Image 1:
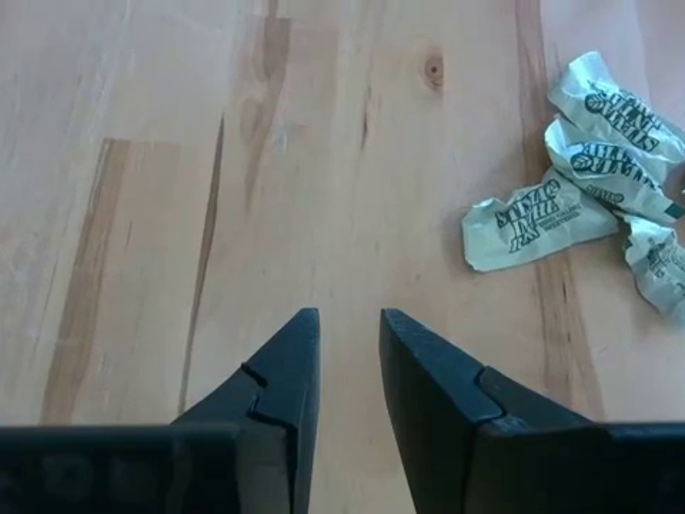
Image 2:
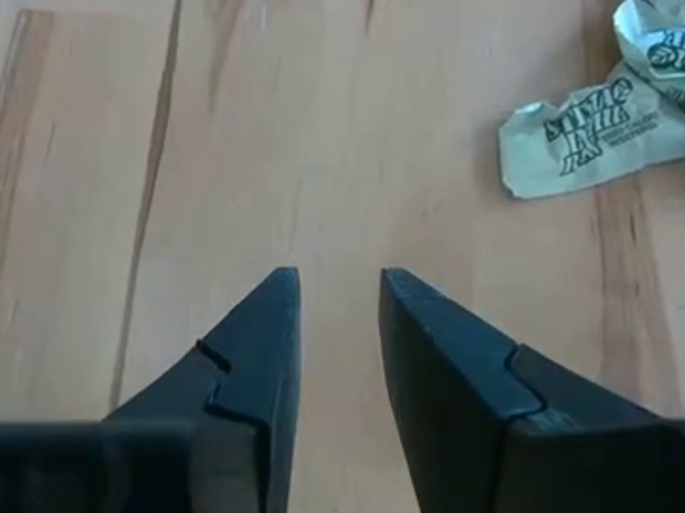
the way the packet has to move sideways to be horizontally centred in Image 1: left.
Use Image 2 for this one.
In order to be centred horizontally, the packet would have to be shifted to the left.
